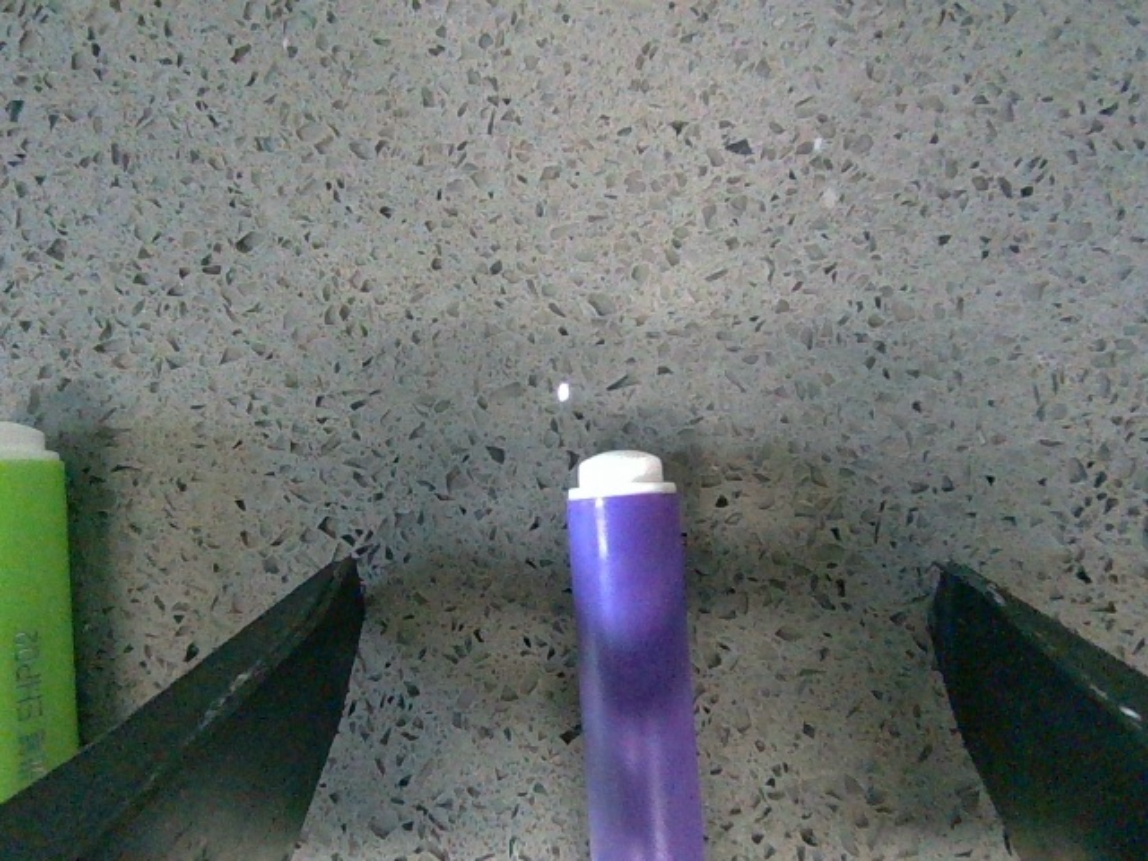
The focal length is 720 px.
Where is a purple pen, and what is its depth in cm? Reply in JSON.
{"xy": [628, 555], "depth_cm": 9.3}
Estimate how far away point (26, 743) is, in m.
0.095
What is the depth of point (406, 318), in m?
0.112
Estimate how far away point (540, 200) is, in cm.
11.5
